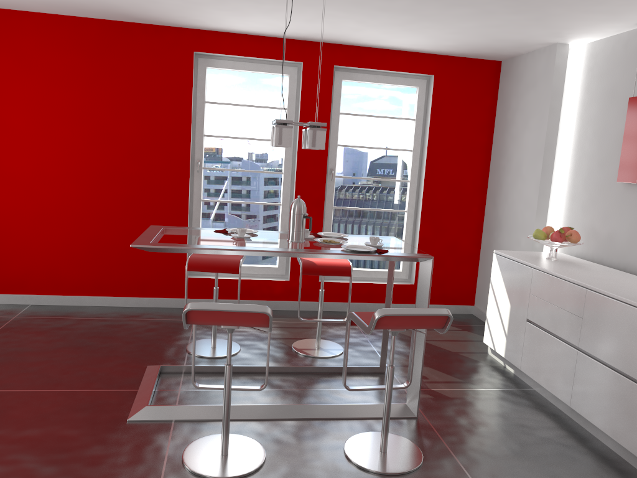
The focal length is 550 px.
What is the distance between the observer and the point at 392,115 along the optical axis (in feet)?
18.1

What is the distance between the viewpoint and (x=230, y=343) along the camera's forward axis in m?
2.70

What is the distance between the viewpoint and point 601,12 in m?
3.65

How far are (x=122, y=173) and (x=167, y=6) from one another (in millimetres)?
1575

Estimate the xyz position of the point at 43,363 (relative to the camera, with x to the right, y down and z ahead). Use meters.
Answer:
(-1.89, 0.86, 3.79)

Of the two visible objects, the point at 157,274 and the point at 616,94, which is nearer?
the point at 616,94

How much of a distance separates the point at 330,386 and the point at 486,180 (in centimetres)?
298

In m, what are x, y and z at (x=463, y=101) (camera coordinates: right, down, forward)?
(1.44, -1.37, 5.49)

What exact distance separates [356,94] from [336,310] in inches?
84.9

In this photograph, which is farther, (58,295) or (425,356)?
(58,295)

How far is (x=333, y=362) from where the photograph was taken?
165 inches

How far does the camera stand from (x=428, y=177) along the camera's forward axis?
5555 mm

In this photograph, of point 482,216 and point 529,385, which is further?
point 482,216

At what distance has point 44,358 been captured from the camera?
3.88 m

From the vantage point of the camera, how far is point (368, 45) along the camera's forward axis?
5174mm

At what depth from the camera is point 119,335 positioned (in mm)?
4449

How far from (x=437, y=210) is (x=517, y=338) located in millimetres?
1866

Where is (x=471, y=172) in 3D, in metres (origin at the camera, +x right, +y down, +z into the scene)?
(1.56, -0.68, 5.62)

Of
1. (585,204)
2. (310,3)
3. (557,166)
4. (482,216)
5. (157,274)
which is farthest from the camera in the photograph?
(482,216)

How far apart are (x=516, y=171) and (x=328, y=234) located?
2.28m

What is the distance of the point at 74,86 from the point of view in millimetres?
4900

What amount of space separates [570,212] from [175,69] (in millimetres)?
3686

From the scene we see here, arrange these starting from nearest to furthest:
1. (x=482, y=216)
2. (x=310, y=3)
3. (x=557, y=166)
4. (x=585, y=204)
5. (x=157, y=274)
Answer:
(x=310, y=3) → (x=585, y=204) → (x=557, y=166) → (x=157, y=274) → (x=482, y=216)
